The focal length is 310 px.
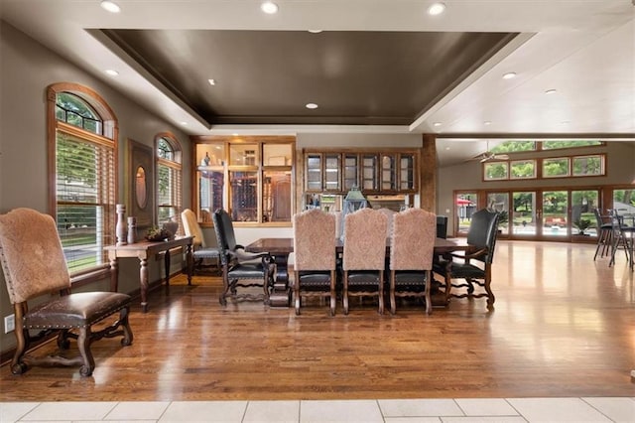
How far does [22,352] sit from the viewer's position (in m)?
2.27

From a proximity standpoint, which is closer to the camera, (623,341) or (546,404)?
(546,404)

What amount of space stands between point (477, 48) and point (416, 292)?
2.86 meters

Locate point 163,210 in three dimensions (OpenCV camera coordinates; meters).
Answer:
(-2.64, -0.03, 5.32)

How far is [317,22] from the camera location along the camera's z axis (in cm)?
255

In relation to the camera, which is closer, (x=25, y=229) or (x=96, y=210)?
(x=25, y=229)

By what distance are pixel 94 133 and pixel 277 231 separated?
3.57 m

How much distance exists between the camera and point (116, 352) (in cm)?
259

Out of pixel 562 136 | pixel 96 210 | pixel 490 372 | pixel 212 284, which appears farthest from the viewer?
pixel 562 136

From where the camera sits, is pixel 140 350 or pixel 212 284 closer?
pixel 140 350

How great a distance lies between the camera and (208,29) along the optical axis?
266 cm

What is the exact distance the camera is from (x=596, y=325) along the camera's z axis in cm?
316

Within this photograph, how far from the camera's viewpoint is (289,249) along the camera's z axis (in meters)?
3.63

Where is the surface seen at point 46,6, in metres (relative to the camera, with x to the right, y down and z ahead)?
(-2.01, -1.52, 2.30)

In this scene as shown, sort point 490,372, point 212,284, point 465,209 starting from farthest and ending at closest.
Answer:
1. point 465,209
2. point 212,284
3. point 490,372

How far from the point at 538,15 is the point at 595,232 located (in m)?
11.2

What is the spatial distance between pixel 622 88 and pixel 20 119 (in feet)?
22.2

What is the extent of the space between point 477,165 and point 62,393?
519 inches

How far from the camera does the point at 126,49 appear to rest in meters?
3.28

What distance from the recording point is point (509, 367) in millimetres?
2328

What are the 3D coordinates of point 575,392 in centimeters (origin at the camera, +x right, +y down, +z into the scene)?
(169, 118, 203)

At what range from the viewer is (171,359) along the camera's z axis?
8.05 feet

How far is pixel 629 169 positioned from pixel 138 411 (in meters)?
13.9
